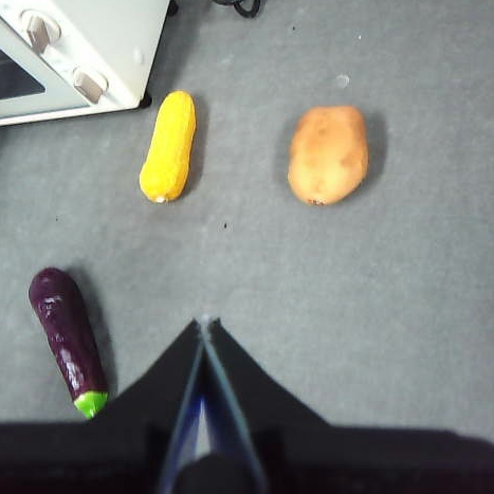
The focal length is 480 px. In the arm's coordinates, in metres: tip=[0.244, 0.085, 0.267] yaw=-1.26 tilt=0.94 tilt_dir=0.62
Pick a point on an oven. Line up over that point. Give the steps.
Oven: pixel (11, 50)
Where the gripper would land: (342, 439)
Error right in the image ≈ -0.260 m
Error up in the image ≈ 0.350 m
Image right, in the arm's axes = (cos(yaw), sin(yaw)) = (cos(-1.26), sin(-1.26)) = (0.306, -0.952)
Image up, in the arm's axes = (-sin(yaw), cos(yaw)) = (0.952, 0.306)
Move = error right × image right + error up × image up = -0.260 × (0.306, -0.952) + 0.350 × (0.952, 0.306) = (0.254, 0.355) m
Target = tip + move = (0.244, 0.085) + (0.254, 0.355) = (0.498, 0.440) m
Distance to move = √(0.254² + 0.355²) = 0.437 m
Lined up to begin with (within 0.02 m)? 0.437 ≥ 0.02, so no
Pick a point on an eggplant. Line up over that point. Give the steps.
Eggplant: pixel (68, 341)
Where the gripper would land: (342, 439)
Error right in the image ≈ -0.231 m
Error up in the image ≈ 0.086 m
Image right, in the arm's axes = (cos(yaw), sin(yaw)) = (cos(-1.26), sin(-1.26)) = (0.306, -0.952)
Image up, in the arm's axes = (-sin(yaw), cos(yaw)) = (0.952, 0.306)
Move = error right × image right + error up × image up = -0.231 × (0.306, -0.952) + 0.086 × (0.952, 0.306) = (0.011, 0.246) m
Target = tip + move = (0.244, 0.085) + (0.011, 0.246) = (0.255, 0.331) m
Distance to move = √(0.011² + 0.246²) = 0.246 m
Lined up to begin with (within 0.02 m)? 0.246 ≥ 0.02, so no
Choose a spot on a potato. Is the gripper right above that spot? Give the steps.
Potato: pixel (327, 154)
Where the gripper would land: (342, 439)
Error right in the image ≈ 0.022 m, ignoring height (the point only appears left of the landing spot because of the viewpoint)
Error up in the image ≈ 0.200 m
Image right, in the arm's axes = (cos(yaw), sin(yaw)) = (cos(-1.26), sin(-1.26)) = (0.306, -0.952)
Image up, in the arm's axes = (-sin(yaw), cos(yaw)) = (0.952, 0.306)
Move = error right × image right + error up × image up = 0.022 × (0.306, -0.952) + 0.200 × (0.952, 0.306) = (0.197, 0.040) m
Target = tip + move = (0.244, 0.085) + (0.197, 0.040) = (0.441, 0.125) m
Distance to move = √(0.197² + 0.040²) = 0.201 m
Lined up (within 0.02 m)? 0.201 ≥ 0.02, so no
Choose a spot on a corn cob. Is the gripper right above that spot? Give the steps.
Corn cob: pixel (169, 145)
Where the gripper would land: (342, 439)
Error right in the image ≈ -0.129 m
Error up in the image ≈ 0.269 m
Image right, in the arm's axes = (cos(yaw), sin(yaw)) = (cos(-1.26), sin(-1.26)) = (0.306, -0.952)
Image up, in the arm's axes = (-sin(yaw), cos(yaw)) = (0.952, 0.306)
Move = error right × image right + error up × image up = -0.129 × (0.306, -0.952) + 0.269 × (0.952, 0.306) = (0.217, 0.205) m
Target = tip + move = (0.244, 0.085) + (0.217, 0.205) = (0.461, 0.290) m
Distance to move = √(0.217² + 0.205²) = 0.299 m
Lined up (within 0.02 m)? 0.299 ≥ 0.02, so no
